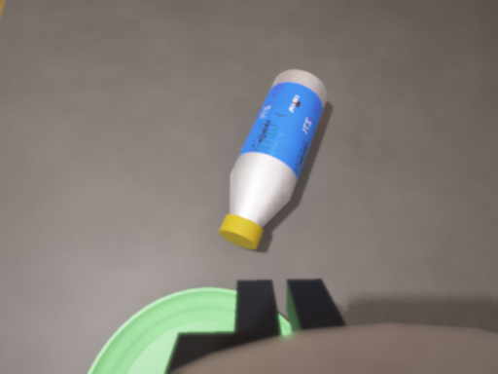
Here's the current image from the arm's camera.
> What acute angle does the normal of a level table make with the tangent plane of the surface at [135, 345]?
around 68 degrees
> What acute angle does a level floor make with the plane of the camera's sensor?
around 25 degrees
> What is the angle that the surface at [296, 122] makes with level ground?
around 18 degrees
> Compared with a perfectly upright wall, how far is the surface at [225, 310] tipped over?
around 67 degrees
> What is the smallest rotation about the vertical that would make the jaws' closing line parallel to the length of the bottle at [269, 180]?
around 68 degrees
